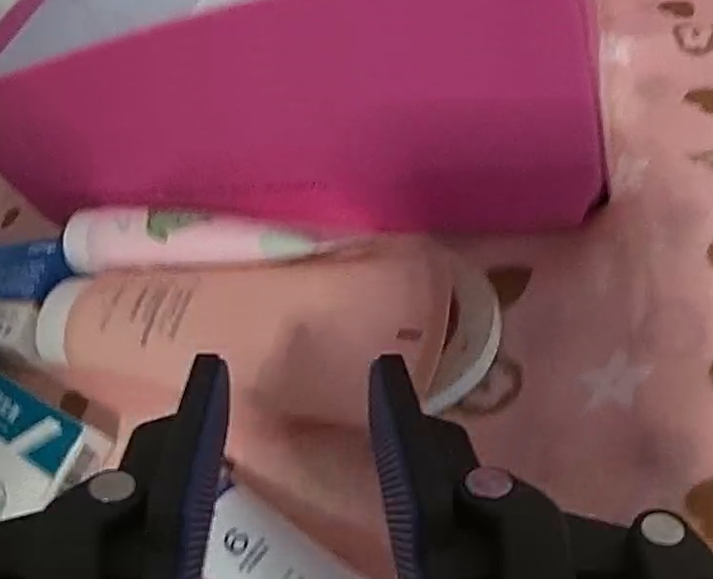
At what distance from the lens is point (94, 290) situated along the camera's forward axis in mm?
220

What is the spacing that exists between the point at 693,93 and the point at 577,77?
10.3cm

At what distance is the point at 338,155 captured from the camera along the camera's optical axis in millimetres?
190

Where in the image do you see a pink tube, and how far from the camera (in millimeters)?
[184,236], 212 millimeters

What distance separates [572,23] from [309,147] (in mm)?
96

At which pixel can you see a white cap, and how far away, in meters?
[55,323], 0.222 meters

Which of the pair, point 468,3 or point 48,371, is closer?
point 468,3

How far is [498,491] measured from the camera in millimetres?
81

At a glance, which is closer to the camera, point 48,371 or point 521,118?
point 521,118

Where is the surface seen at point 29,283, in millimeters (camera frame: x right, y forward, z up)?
(-151, 246, 0)

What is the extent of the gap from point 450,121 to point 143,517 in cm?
13.1

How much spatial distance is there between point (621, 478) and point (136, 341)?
161 millimetres

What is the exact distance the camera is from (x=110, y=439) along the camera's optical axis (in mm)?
210

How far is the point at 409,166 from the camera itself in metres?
0.18

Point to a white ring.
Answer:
(479, 338)

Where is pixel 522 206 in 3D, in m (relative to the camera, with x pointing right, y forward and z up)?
(0.055, 0.188, 0.026)

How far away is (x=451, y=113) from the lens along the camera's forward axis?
16.0 centimetres

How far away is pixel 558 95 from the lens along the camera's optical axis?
144mm

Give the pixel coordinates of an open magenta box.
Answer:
(320, 100)

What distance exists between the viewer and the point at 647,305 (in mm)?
166

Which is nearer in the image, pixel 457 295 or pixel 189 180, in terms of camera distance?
pixel 457 295
